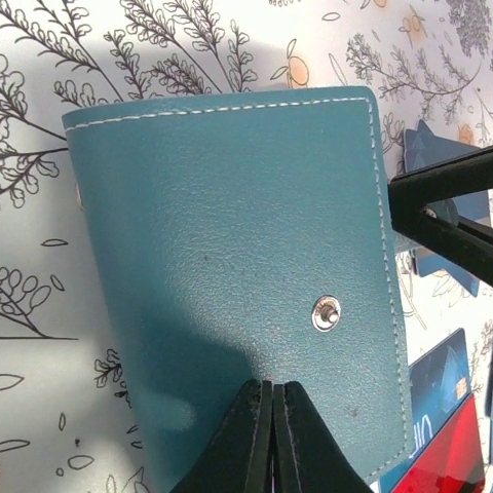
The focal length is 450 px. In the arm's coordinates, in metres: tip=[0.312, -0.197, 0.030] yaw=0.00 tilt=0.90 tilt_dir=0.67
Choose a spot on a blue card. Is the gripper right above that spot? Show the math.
Blue card: pixel (441, 382)
Going straight down, the gripper lands at: (207, 386)
Error right in the picture ≈ 0.129 m
Error up in the picture ≈ -0.021 m
Picture right, in the arm's axes = (cos(yaw), sin(yaw)) = (cos(0.00), sin(0.00)) = (1.000, 0.000)
Picture up, in the arm's axes = (-sin(yaw), cos(yaw)) = (0.000, 1.000)
Move = error right · picture right + error up · picture up = 0.129 · (1.000, 0.000) + (-0.021) · (0.000, 1.000) = (0.129, -0.021) m
New position = tip + move = (0.312, -0.197) + (0.129, -0.021) = (0.441, -0.218) m
Length of the move = √(0.129² + (-0.021)²) = 0.131 m
Lined up (within 0.02 m)? 0.131 ≥ 0.02, so no
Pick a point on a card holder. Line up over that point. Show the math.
Card holder: pixel (232, 180)
Going straight down, the gripper lands at: (207, 386)
Error right in the picture ≈ -0.011 m, after correcting for the viewing angle (in raw pixels, the point is right of the landing spot)
Error up in the picture ≈ 0.047 m
Picture right, in the arm's axes = (cos(yaw), sin(yaw)) = (cos(0.00), sin(0.00)) = (1.000, 0.000)
Picture up, in the arm's axes = (-sin(yaw), cos(yaw)) = (0.000, 1.000)
Move = error right · picture right + error up · picture up = -0.011 · (1.000, 0.000) + 0.047 · (0.000, 1.000) = (-0.011, 0.047) m
New position = tip + move = (0.312, -0.197) + (-0.011, 0.047) = (0.301, -0.150) m
Length of the move = √((-0.011)² + 0.047²) = 0.048 m
Lined up before moving (within 0.02 m)? 0.048 ≥ 0.02, so no
